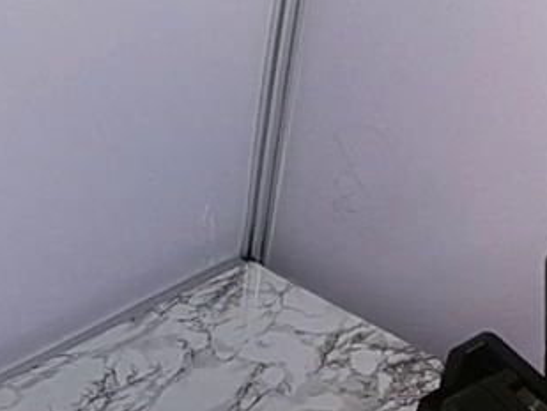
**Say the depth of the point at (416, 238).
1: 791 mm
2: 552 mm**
1

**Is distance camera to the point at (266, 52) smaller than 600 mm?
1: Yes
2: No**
2

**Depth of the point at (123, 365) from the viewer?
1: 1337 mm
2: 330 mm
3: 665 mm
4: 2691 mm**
3

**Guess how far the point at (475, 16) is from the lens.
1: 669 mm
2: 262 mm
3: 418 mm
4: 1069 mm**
1

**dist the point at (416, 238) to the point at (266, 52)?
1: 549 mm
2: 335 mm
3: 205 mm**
2

